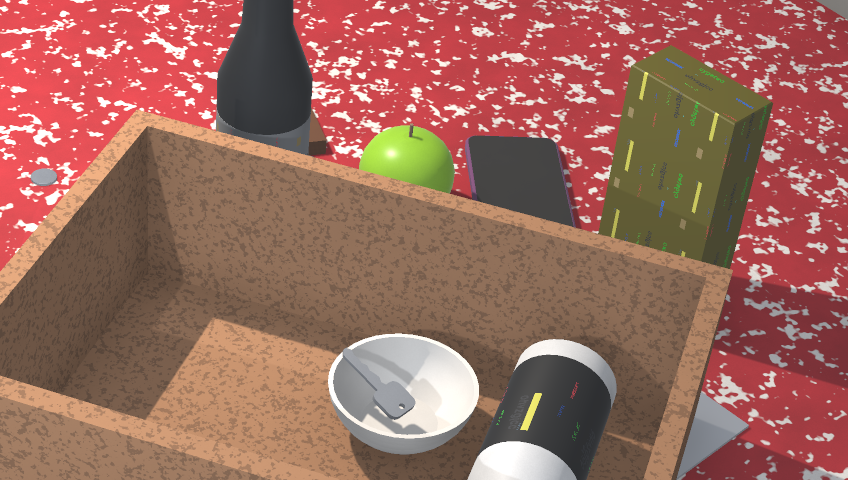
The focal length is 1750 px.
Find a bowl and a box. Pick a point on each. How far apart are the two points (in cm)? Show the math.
Bowl: at (423, 379), depth: about 107.6 cm
Box: at (684, 158), depth: about 108.9 cm
Gap in the image plane: about 21.3 cm
Depth gap = 108.9 - 107.6 = 1.3 cm
Distance = sqrt(gap in the image plane^2 + depth gap^2) = sqrt(21.3^2 + 1.3^2) = 21.3 cm
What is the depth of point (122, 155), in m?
1.052
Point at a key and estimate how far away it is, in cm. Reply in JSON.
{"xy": [384, 392], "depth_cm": 104.1}
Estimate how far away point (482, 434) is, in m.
1.061
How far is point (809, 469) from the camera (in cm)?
107.1
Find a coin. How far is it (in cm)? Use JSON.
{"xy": [44, 177], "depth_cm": 122.4}
